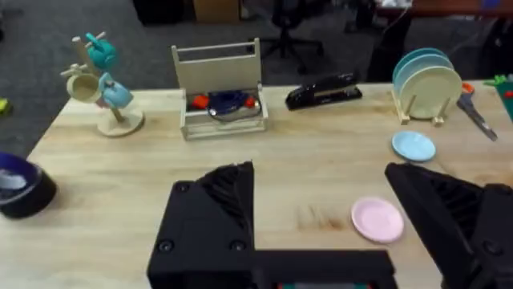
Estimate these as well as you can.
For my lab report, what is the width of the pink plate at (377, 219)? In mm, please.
A gripper closing on the pink plate at (377, 219) needs an opening of about 84mm.
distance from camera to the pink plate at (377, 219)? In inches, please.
The distance between the lens and the pink plate at (377, 219) is 18.7in.
